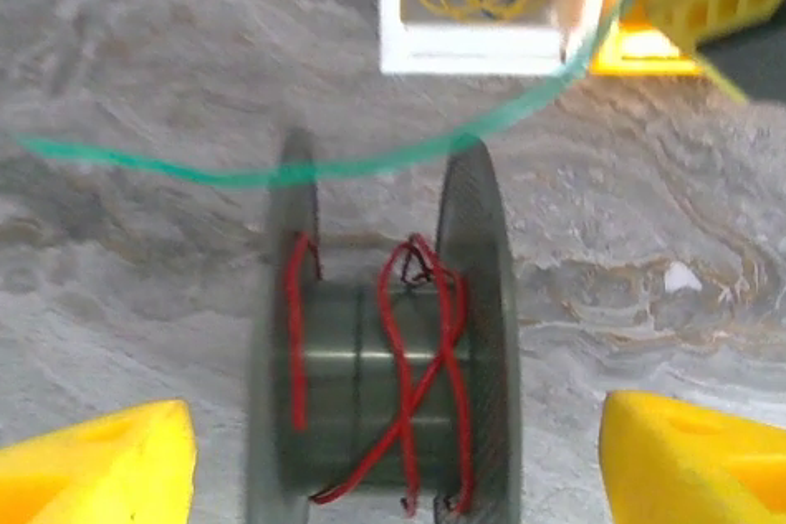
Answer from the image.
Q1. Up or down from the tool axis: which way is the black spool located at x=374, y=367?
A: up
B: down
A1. B

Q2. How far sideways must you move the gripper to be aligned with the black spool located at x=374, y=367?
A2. left 5 mm

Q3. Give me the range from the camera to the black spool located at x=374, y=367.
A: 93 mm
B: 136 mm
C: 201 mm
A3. C

